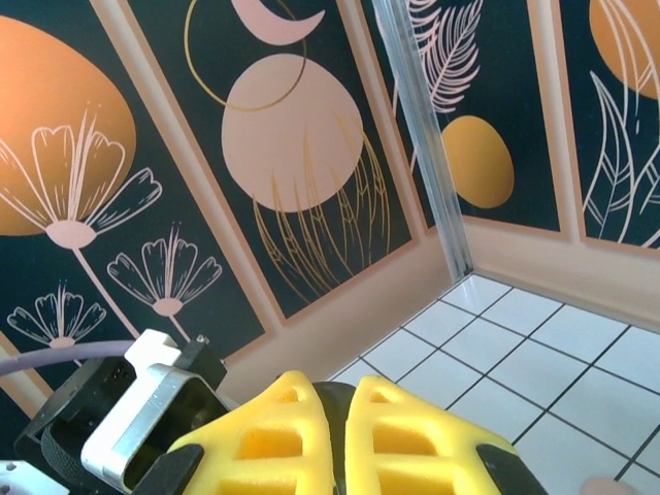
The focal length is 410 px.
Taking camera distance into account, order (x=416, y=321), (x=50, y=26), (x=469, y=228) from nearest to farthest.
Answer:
(x=50, y=26) → (x=416, y=321) → (x=469, y=228)

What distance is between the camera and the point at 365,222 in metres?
0.783

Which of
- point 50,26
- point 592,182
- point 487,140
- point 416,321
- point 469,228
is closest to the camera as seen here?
point 50,26

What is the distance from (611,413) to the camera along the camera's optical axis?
491 millimetres

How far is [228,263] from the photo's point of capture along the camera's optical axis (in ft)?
2.203

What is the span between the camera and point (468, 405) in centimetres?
57.2

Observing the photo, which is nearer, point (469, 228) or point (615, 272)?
point (615, 272)

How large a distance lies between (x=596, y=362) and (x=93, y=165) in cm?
74.3

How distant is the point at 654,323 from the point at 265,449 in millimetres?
701

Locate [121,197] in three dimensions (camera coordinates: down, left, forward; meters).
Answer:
(-0.077, 0.297, 0.576)

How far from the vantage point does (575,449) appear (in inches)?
18.45

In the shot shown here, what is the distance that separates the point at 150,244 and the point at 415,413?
608 mm

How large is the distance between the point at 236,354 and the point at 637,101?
0.677 metres

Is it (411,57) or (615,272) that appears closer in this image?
(615,272)

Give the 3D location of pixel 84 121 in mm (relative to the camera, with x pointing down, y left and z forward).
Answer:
(-173, 326, 535)

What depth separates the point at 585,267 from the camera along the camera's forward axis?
654mm

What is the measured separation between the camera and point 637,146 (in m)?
0.500

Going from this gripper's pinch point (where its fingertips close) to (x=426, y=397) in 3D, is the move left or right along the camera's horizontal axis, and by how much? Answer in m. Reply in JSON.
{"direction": "right", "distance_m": 0.144}

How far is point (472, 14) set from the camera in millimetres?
594

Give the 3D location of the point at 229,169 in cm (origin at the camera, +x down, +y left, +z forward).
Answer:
(-12.9, 15.8, 64.1)

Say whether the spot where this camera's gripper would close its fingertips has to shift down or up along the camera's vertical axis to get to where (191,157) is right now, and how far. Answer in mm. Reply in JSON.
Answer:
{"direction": "up", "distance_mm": 176}

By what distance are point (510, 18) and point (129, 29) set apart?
515mm

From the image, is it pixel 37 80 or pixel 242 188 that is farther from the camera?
pixel 242 188

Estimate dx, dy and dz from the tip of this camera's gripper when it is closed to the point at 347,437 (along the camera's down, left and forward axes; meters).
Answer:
(-0.004, -0.001, -0.028)

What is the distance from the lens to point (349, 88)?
70.8cm

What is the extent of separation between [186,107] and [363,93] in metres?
0.308

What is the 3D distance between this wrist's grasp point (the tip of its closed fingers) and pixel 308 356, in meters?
0.704
